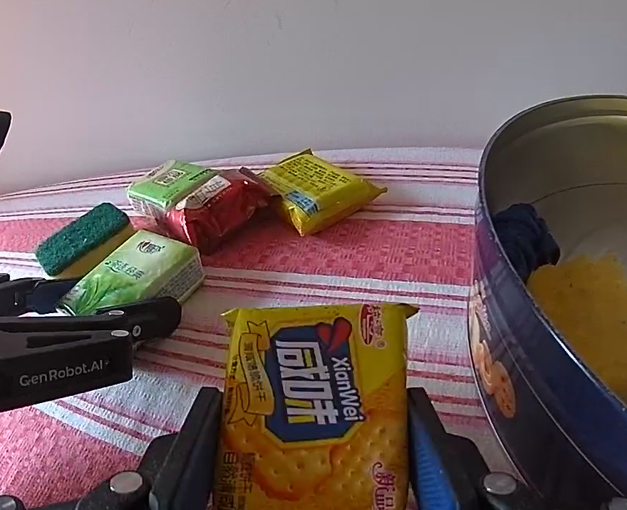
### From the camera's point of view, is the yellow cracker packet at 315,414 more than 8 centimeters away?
Yes.

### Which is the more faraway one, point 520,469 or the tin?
Point 520,469.

